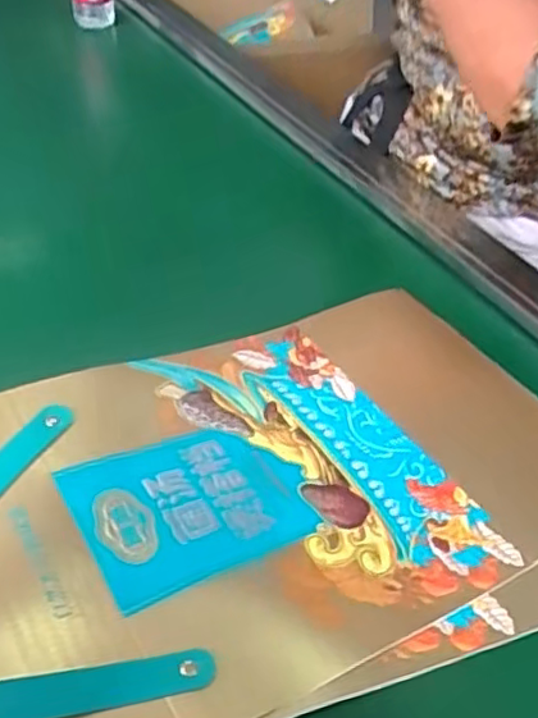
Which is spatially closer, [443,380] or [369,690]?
[369,690]

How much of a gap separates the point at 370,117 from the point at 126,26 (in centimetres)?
57.5

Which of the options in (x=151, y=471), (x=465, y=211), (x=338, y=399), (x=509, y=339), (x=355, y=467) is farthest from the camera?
(x=465, y=211)

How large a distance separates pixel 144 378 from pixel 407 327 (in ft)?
0.782

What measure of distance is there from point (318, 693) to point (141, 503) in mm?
167

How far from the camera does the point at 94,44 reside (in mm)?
1462

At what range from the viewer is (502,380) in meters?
0.636

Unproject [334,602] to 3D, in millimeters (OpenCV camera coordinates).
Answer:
(42, 156, 468)

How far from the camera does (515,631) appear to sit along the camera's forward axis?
0.477 metres

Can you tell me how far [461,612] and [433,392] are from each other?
0.210 metres

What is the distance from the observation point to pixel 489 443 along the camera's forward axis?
598 mm

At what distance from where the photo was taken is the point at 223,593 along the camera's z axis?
45.7 cm

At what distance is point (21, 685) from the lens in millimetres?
387

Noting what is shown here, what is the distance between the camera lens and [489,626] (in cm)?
47.7

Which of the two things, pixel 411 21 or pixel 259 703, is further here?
pixel 411 21

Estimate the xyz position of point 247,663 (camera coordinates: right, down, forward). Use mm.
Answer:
(-12, 182, 430)

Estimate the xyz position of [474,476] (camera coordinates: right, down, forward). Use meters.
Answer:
(0.156, 0.092, 0.579)

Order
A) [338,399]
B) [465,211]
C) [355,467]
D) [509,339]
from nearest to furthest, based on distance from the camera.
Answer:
[355,467] → [338,399] → [509,339] → [465,211]

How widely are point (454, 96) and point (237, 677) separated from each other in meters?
0.722

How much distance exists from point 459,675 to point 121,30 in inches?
50.43

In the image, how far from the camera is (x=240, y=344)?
66.5cm

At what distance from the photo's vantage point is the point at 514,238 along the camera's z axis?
0.962 metres

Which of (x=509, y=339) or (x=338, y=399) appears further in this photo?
(x=509, y=339)
